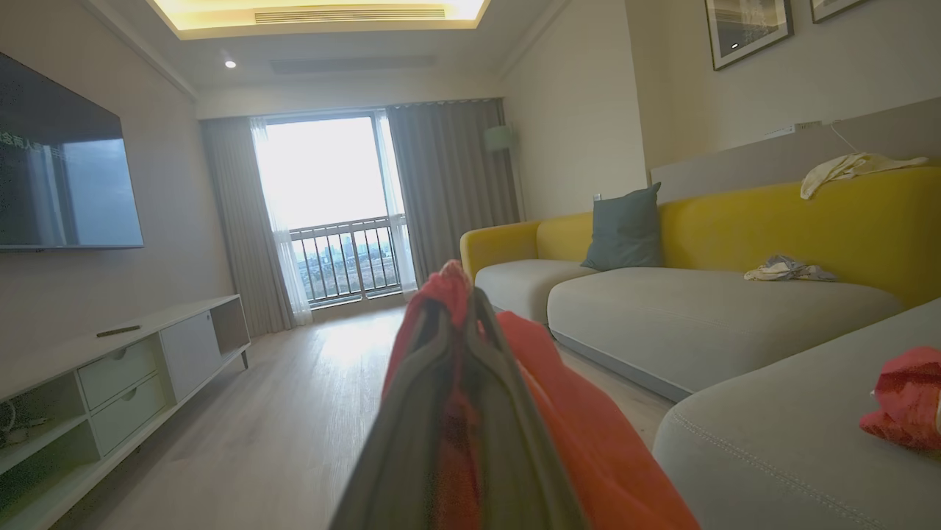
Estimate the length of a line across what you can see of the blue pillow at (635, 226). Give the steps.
Actual size ≈ 36.4 cm
Opposite edges: (592, 228), (660, 226)
Size in pixels = √((660 - 592)² + (228 - 226)²) = 68 px
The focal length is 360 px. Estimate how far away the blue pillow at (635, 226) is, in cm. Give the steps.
Distance = focal length × actual size / size in pixels = 360 × 36.4 / 68 = 192.7 cm
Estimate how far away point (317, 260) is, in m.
3.48
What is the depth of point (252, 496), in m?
1.05
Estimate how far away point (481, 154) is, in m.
3.83
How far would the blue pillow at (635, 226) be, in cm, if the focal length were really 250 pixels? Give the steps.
Distance = focal length × actual size / size in pixels = 250 × 36.4 / 68 = 133.8 cm
